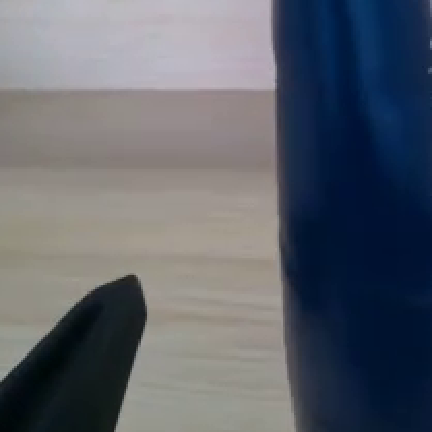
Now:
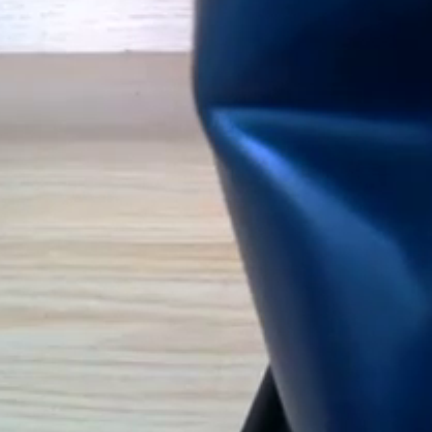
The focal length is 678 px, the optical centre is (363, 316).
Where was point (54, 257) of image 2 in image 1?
[174, 268]
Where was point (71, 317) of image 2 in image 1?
[191, 318]
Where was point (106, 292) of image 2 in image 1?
[219, 298]
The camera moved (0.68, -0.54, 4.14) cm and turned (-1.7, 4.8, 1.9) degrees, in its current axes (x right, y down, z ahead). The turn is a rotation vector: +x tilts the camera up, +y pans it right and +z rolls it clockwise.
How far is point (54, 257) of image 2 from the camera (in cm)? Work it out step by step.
Same point in image 1: (174, 268)
Lens distortion: small
With the camera's turn undone = (174, 268) rotated by (1.7, -4.8, -1.9) degrees = (109, 254)
Parallax in x = 109 - 54 = 55 px
Pixels from centre = 109 - 363 = -254 px
Depth = (focal length × move right - pixels from centre × move ahead) / parallax = (678 × 0.68 - (-254) × 4.14) / 55 = (461.04 - (-1051.56)) / 55 = 1512.6 / 55 = 27.5 cm
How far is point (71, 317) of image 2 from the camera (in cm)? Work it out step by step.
Same point in image 1: (191, 318)
Lens distortion: small
With the camera's turn undone = (191, 318) rotated by (1.7, -4.8, -1.9) degrees = (129, 304)
Parallax in x = 129 - 71 = 58 px
Pixels from centre = 129 - 363 = -234 px
Depth = (focal length × move right - pixels from centre × move ahead) / parallax = (678 × 0.68 - (-234) × 4.14) / 58 = (461.04 - (-968.76)) / 58 = 1429.8 / 58 = 24.7 cm
